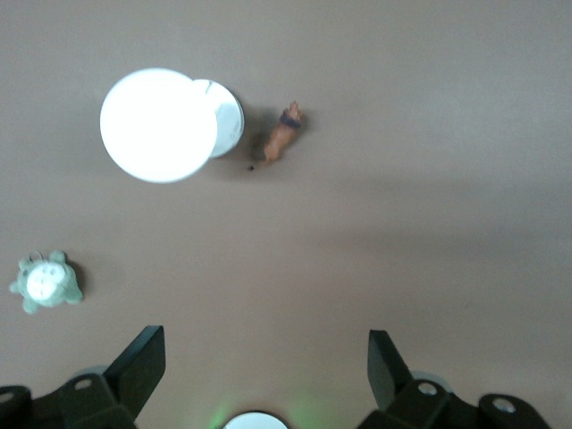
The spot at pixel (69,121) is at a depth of 56.9 cm.
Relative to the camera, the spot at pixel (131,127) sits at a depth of 35.0 cm.
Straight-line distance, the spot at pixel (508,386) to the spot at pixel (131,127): 81.1 cm.
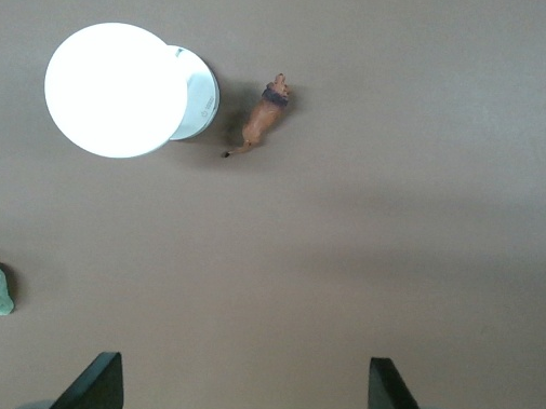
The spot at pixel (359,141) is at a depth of 58.8 cm.
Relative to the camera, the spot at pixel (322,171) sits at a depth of 59.4 cm.
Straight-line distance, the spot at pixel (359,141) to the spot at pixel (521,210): 26.1 cm.
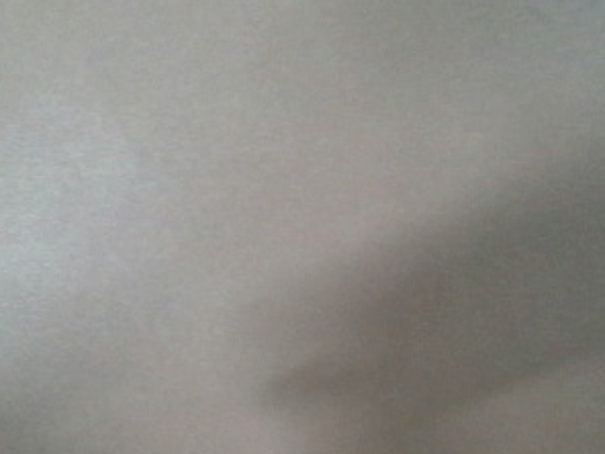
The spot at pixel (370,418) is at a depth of 25.2 cm.
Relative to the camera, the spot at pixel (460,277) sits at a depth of 24.5 cm.
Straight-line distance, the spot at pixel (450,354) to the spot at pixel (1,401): 15.0 cm.
